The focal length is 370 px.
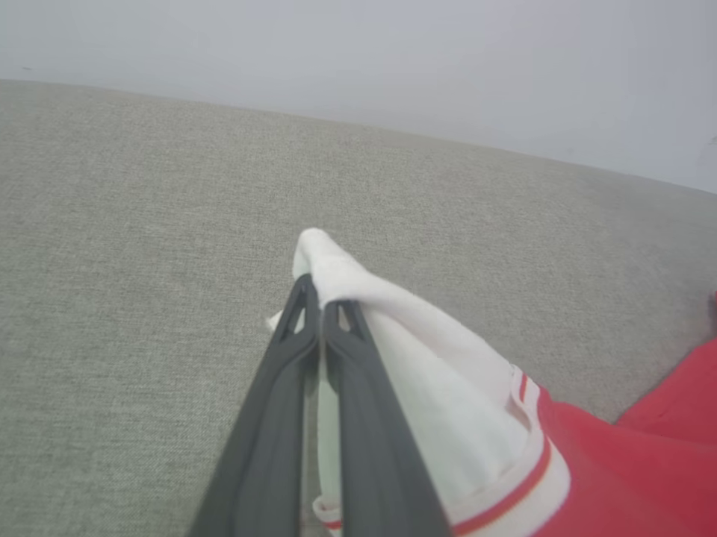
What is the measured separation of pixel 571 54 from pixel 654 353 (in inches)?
18.30

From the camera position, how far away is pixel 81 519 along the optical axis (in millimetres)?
127

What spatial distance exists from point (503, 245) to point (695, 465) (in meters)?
0.17

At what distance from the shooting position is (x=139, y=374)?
16.2 centimetres

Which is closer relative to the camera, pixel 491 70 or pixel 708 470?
pixel 708 470

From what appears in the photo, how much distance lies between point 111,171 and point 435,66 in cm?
44.5

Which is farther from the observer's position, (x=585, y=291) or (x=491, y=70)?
(x=491, y=70)

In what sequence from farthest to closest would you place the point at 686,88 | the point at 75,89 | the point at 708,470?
1. the point at 686,88
2. the point at 75,89
3. the point at 708,470

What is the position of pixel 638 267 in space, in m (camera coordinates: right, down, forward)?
(0.230, -0.001, 0.308)

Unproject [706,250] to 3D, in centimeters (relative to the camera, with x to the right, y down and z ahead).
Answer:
(33.9, -1.7, 36.1)

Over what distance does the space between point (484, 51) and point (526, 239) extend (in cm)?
34.7

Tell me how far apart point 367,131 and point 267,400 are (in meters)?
0.36

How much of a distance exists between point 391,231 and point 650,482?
198 millimetres

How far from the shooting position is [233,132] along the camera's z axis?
0.32 m

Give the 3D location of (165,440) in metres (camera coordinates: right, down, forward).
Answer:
(-0.081, 0.072, 0.150)

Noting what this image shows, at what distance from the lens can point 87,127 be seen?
278mm

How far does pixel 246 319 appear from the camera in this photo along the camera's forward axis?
192 millimetres

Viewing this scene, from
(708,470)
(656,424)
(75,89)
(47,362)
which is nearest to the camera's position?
(47,362)

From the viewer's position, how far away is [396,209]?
286mm

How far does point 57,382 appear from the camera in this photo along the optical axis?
151 mm

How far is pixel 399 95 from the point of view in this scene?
537 millimetres

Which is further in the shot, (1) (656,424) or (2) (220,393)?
(1) (656,424)

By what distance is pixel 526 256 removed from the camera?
0.28 metres
